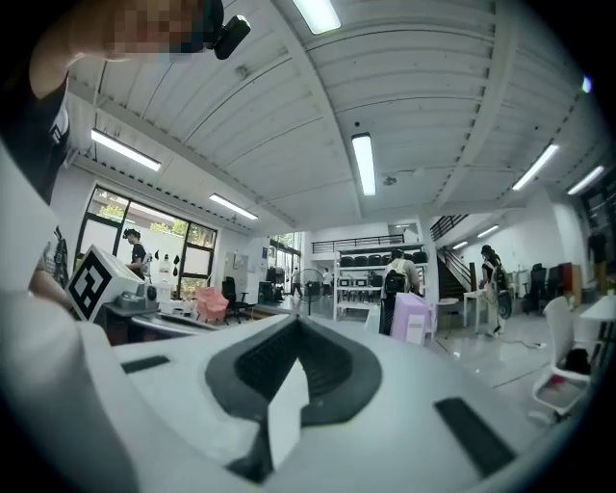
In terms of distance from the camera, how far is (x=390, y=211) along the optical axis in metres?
3.192

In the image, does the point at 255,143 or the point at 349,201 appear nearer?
the point at 255,143

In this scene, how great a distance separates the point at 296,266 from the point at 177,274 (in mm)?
4428

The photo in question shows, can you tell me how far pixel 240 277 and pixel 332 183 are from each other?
3.677 metres

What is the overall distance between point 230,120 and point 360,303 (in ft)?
12.441

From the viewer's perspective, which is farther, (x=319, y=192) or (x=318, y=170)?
(x=319, y=192)

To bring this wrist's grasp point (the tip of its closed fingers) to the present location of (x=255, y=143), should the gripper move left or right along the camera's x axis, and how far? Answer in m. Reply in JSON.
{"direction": "left", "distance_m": 0.595}

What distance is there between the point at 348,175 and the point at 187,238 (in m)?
4.255

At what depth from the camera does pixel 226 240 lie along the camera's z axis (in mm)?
4366

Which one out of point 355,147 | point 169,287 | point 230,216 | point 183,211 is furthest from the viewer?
point 230,216

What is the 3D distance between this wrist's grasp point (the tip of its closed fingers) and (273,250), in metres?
5.778

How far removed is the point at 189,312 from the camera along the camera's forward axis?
2993 millimetres

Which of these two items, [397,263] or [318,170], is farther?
[318,170]

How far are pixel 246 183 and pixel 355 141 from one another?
207.1 centimetres

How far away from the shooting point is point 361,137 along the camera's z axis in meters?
1.196

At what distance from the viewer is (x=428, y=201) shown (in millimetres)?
2664

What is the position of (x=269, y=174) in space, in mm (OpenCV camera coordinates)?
(-532, -1247, 2351)

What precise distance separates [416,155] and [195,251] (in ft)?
17.795

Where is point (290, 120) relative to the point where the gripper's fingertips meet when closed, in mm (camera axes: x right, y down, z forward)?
(-102, -1513, 1271)

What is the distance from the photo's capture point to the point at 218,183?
2.401 meters

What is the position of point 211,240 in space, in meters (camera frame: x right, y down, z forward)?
(-2.786, -0.192, 4.179)

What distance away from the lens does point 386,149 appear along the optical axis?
1646 mm

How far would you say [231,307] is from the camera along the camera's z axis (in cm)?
348.5

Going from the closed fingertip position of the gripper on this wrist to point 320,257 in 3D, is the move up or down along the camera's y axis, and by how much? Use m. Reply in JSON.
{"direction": "down", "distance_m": 0.463}

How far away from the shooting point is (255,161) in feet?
6.666

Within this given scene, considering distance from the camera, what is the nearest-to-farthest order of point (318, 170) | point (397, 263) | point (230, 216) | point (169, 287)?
point (397, 263) → point (318, 170) → point (169, 287) → point (230, 216)

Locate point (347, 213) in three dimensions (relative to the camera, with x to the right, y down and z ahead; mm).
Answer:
(1276, -874, 3675)
